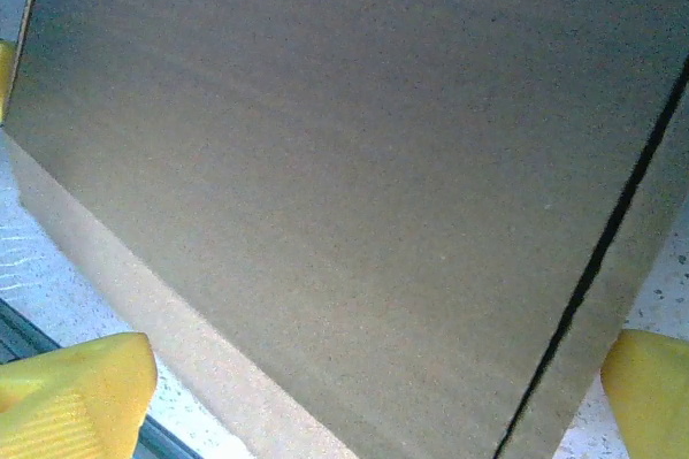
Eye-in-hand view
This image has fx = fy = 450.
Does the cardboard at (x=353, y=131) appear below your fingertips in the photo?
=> no
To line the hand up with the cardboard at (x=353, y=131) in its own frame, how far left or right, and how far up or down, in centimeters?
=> 0.6 cm to the left, 3.0 cm up
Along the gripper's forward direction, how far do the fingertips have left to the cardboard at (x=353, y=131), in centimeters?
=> 5.2 cm
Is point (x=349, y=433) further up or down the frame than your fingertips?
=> down
